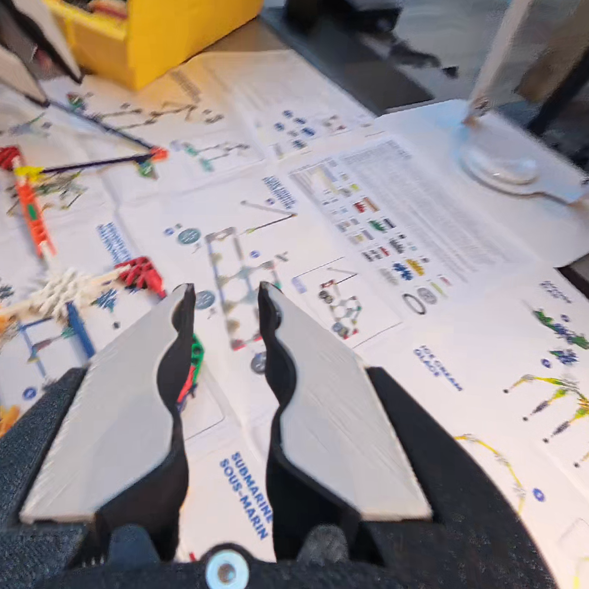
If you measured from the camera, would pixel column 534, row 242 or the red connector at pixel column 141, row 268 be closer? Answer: the red connector at pixel column 141, row 268
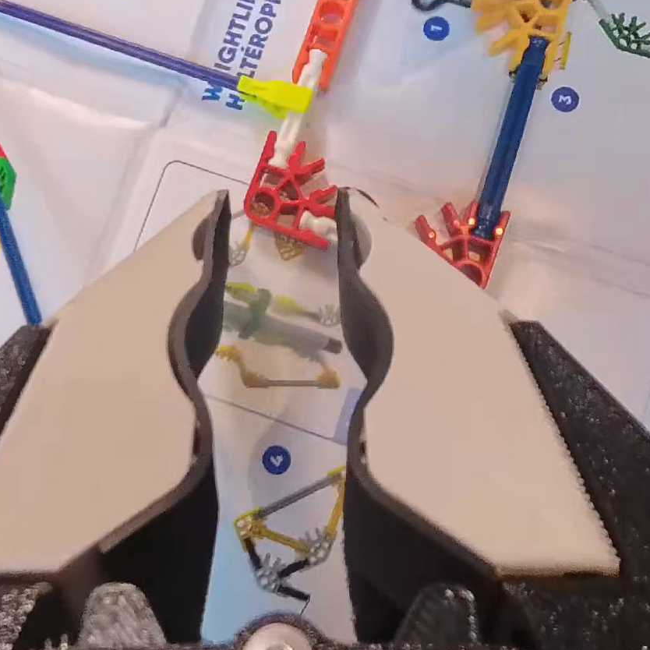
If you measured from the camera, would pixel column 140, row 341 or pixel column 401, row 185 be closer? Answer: pixel column 140, row 341
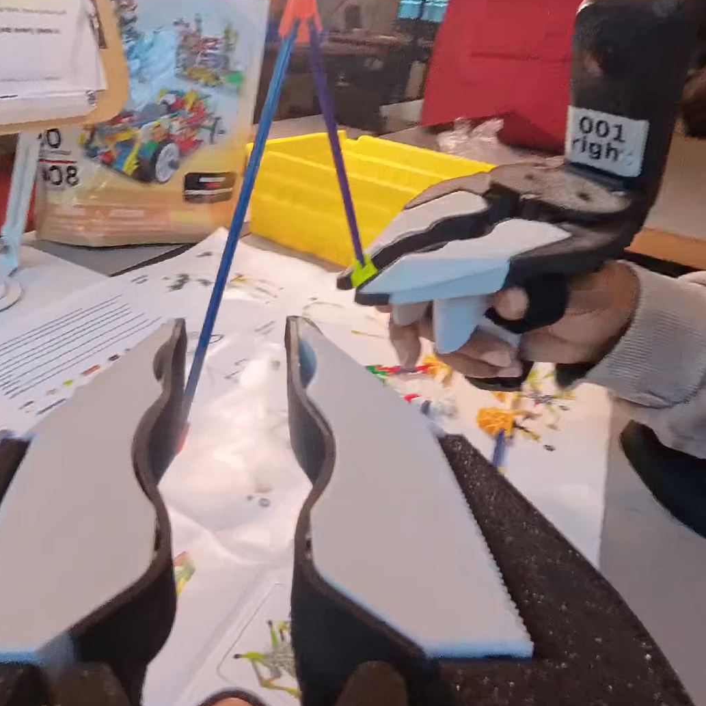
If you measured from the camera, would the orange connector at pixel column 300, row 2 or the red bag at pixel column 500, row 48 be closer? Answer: the orange connector
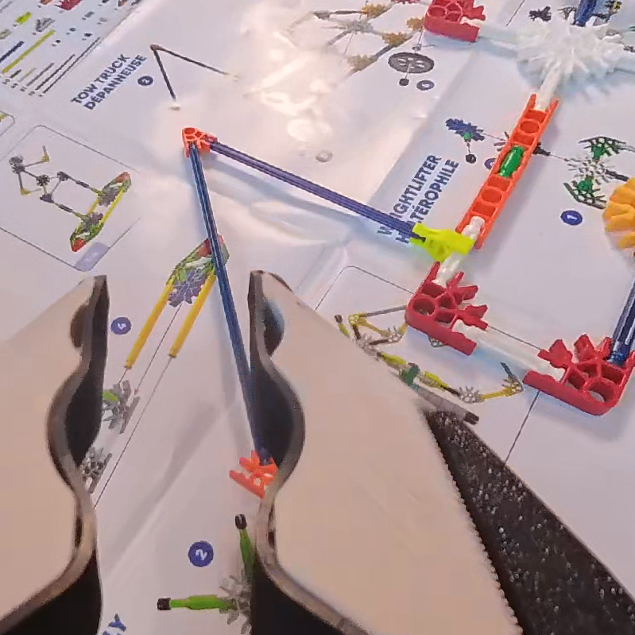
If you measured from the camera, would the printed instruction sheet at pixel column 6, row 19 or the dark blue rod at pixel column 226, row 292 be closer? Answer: the dark blue rod
